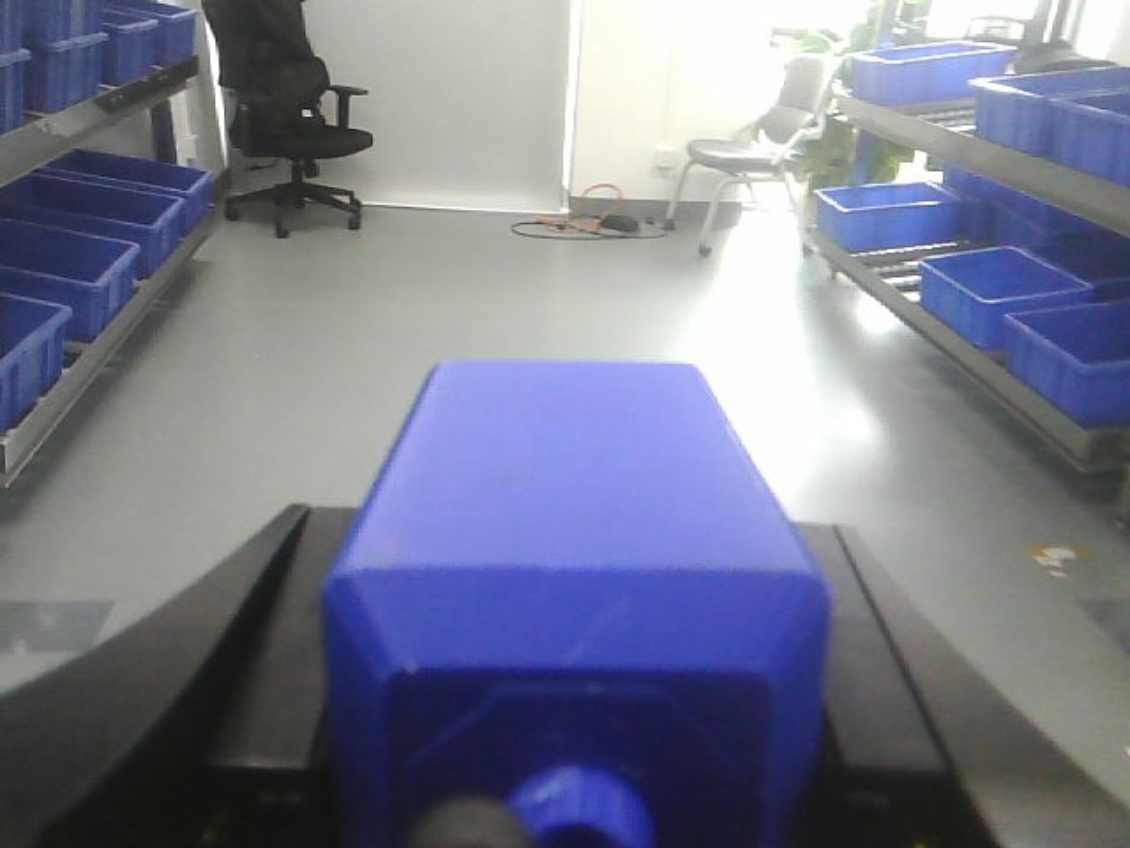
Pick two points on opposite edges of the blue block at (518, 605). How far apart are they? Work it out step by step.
Actual size: about 4.2 cm
Endpoints: (325, 605), (828, 605)
Apparent size = 828 - 325 = 503 px
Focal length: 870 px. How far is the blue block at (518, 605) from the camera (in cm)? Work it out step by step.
Depth = focal length * actual size / apparent size = 870 * 4.2 / 503 = 7.3 cm
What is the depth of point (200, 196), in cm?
317.4
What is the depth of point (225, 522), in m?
1.82
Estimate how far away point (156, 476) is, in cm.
197.7
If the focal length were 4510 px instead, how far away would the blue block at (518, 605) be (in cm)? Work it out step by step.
Depth = focal length * actual size / apparent size = 4510 * 4.2 / 503 = 37.7 cm
